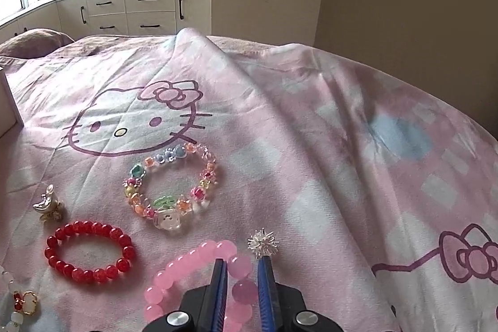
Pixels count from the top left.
width of the spiky silver ball ornament in scene: 1.8 centimeters
the bed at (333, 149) range from camera: 23.7 centimeters
